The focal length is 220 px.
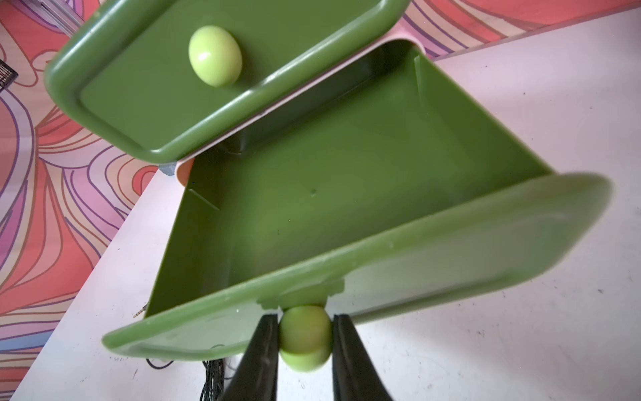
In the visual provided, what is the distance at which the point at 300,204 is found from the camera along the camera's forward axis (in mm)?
171

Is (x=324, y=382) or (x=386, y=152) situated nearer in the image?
(x=386, y=152)

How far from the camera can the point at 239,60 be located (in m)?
0.111

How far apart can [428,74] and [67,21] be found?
739mm

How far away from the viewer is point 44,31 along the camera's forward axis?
18.50 inches

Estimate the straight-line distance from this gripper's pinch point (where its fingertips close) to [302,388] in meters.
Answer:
0.146

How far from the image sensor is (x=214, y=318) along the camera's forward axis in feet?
0.303

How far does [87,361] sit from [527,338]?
56.4 centimetres

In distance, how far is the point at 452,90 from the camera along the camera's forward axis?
118 millimetres

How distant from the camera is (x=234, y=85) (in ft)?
0.427

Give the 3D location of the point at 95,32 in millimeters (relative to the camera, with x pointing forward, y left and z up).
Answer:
(106, 101, 73)

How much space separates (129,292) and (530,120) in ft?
1.976

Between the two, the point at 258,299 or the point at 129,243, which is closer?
the point at 258,299

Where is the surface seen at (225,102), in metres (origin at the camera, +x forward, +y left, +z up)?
(0.138, 0.051, 0.055)

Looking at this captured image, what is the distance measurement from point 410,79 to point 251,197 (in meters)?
0.148

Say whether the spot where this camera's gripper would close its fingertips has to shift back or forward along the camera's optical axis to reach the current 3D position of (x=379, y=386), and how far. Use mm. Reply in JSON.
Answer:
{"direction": "back", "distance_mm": 36}

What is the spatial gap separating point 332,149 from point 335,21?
0.080 metres

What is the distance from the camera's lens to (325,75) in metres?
0.129

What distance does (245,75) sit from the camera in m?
0.126

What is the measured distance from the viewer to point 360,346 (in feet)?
0.241

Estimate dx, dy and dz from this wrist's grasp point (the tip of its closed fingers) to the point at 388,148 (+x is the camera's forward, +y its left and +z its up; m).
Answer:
(0.059, -0.053, 0.084)

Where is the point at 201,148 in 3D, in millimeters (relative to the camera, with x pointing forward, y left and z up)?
(161, 77, 34)

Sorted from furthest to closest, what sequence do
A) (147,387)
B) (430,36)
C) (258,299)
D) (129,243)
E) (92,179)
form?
(92,179) → (129,243) → (430,36) → (147,387) → (258,299)

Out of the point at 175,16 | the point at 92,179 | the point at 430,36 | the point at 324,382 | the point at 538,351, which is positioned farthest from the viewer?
the point at 92,179

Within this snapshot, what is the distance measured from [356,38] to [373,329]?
0.654 ft

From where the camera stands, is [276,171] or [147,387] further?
[147,387]

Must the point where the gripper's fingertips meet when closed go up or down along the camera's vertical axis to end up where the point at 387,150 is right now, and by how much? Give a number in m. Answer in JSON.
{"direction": "up", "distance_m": 0.082}
